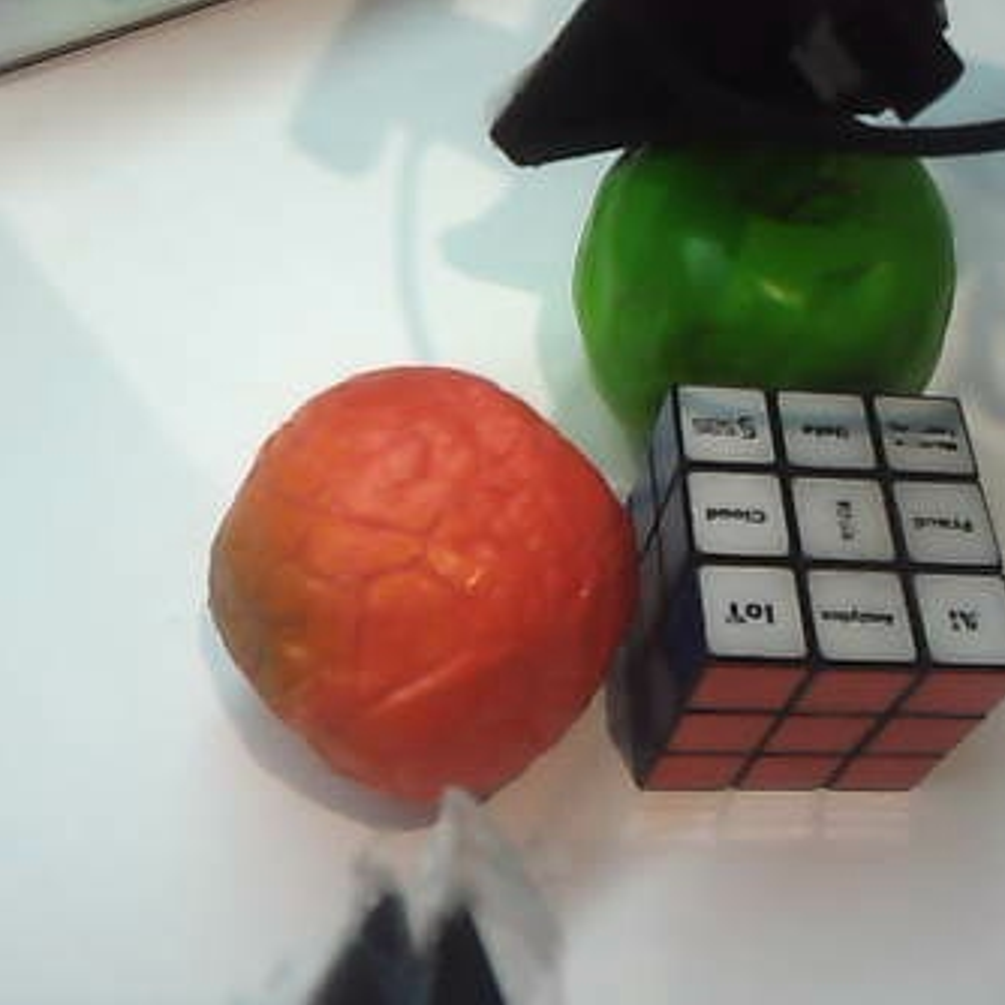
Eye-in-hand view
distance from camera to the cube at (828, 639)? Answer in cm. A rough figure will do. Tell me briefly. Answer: In this image, the depth of the cube at (828, 639) is roughly 23 centimetres.
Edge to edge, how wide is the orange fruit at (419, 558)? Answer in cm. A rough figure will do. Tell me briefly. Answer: Measured across, the orange fruit at (419, 558) comes to 7 centimetres.
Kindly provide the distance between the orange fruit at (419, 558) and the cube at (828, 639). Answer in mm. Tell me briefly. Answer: Straight-line distance, the orange fruit at (419, 558) to the cube at (828, 639): 70 millimetres.
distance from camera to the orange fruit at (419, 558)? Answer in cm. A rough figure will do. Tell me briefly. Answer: Along the camera's viewing axis, the orange fruit at (419, 558) is 21 centimetres out.
